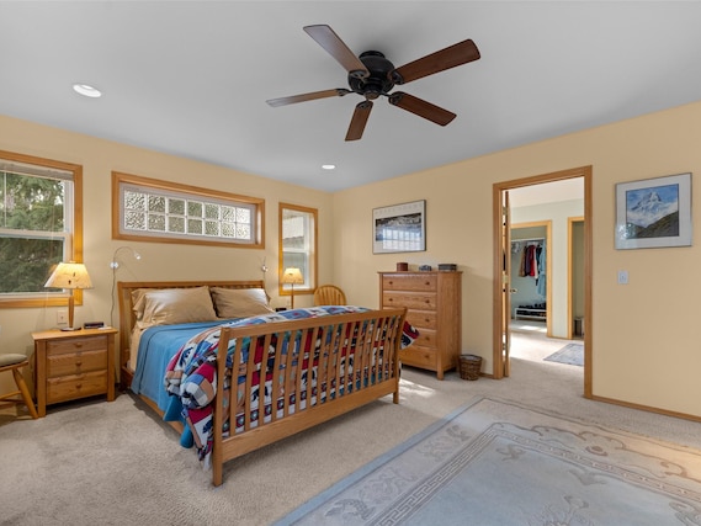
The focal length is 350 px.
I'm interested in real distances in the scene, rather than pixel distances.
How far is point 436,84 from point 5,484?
11.7 feet

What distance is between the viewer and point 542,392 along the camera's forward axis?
337 cm

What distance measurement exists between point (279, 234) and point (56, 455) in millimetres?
3304

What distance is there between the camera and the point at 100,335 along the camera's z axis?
309cm

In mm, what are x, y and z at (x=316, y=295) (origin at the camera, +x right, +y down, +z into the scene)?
(-528, 493, 5365)

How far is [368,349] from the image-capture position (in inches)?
112

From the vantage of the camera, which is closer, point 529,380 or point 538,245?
point 529,380

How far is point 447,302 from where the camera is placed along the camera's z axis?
3949mm

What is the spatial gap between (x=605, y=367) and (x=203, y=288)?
13.2 ft

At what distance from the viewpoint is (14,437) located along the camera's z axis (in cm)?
245

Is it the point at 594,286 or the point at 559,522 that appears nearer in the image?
the point at 559,522

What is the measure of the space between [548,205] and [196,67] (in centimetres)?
613

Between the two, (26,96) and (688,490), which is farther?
(26,96)

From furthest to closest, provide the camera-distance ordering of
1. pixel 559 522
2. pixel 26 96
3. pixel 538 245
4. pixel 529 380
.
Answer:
pixel 538 245 → pixel 529 380 → pixel 26 96 → pixel 559 522

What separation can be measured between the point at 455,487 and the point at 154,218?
12.8 ft

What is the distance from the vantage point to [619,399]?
305 centimetres

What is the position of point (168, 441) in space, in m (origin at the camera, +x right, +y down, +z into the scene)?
(-1.28, 1.25, 2.45)

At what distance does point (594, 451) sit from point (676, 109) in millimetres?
2734

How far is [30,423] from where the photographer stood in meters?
2.70

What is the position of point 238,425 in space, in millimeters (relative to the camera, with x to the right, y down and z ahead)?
(-665, 967, 2071)

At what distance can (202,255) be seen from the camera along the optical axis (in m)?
4.24

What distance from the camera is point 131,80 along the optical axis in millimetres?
2436

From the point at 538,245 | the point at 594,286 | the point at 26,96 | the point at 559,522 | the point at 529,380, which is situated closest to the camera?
the point at 559,522
